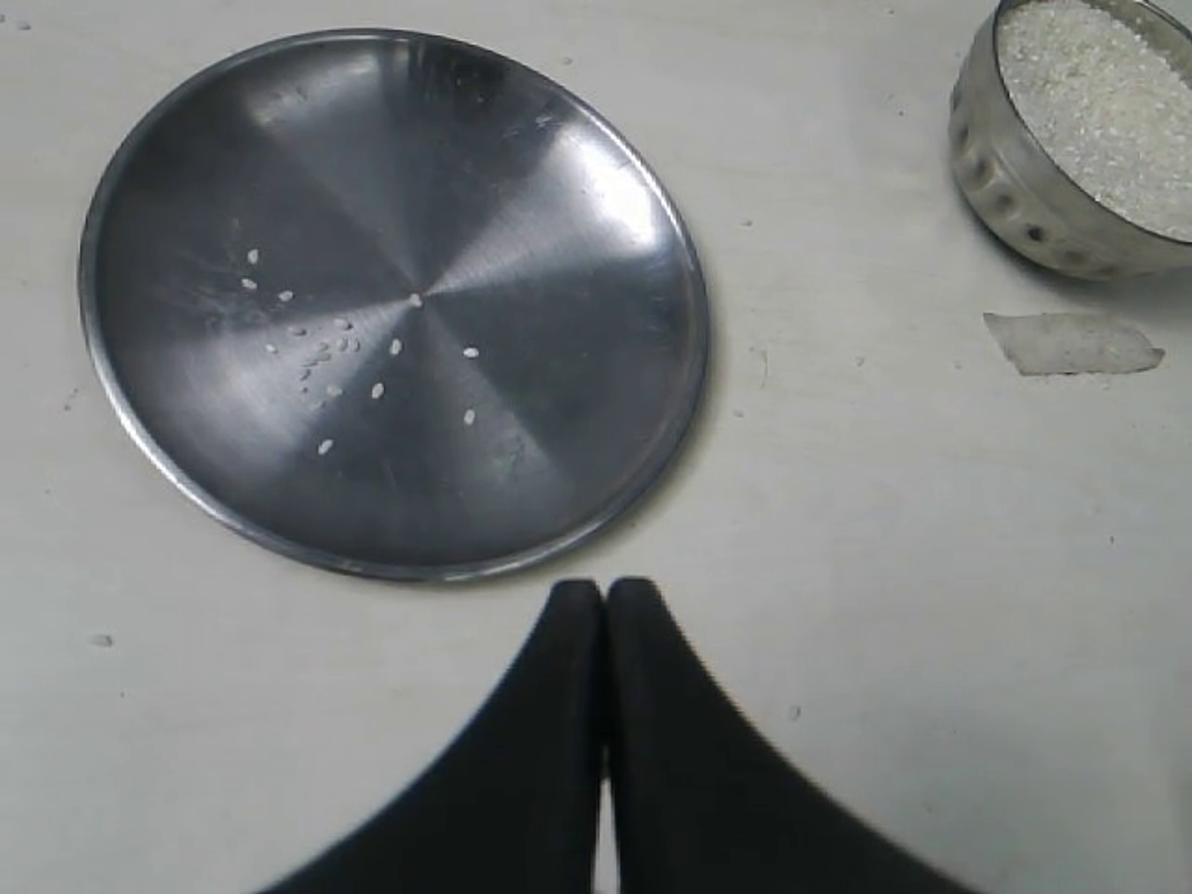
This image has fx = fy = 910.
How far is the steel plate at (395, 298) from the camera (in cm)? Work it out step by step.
Physical size ≈ 19.8 cm
Edges: (82, 305), (706, 305)
Apparent size = 706 - 82 = 624 px
Distance from the camera = focal length * physical size / apparent size = 910 * 19.8 / 624 = 28.9 cm
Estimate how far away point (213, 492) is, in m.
0.259
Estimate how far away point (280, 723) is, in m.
0.249
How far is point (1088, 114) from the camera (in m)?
0.388
